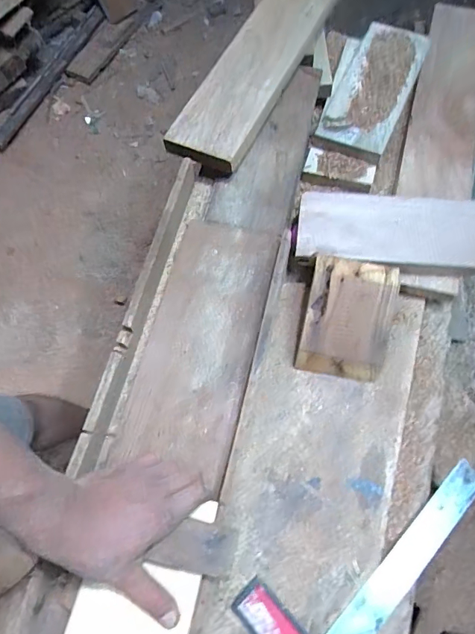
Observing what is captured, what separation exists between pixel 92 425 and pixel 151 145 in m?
1.248

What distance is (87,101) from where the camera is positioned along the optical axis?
5.435ft

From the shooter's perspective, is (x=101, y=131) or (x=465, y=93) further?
(x=101, y=131)

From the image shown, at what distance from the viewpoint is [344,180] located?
0.676 meters

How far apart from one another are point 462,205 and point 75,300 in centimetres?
106.5

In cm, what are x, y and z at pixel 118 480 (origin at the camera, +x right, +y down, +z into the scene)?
(-10.8, 14.9, 41.0)

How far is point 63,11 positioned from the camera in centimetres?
163.1

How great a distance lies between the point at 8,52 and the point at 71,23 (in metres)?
0.411

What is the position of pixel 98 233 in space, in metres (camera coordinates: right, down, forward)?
(-0.429, -0.260, 1.372)

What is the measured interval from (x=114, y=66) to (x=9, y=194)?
0.646 meters

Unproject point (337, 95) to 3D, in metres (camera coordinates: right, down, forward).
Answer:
(0.166, -0.367, 0.721)

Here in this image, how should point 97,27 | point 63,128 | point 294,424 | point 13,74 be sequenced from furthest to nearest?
point 97,27 > point 63,128 > point 13,74 > point 294,424

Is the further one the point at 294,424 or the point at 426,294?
the point at 426,294

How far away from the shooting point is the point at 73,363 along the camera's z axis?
124.2 centimetres

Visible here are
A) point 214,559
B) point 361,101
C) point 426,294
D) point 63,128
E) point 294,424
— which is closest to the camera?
point 214,559

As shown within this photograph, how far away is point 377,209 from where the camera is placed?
604 mm

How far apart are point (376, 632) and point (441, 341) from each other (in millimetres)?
356

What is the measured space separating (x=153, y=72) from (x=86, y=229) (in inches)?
28.35

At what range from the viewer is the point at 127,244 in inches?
53.84

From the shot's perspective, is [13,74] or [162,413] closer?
[162,413]

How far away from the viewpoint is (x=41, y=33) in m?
1.481

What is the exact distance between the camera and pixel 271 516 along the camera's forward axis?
1.689 feet

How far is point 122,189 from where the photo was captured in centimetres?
146.6
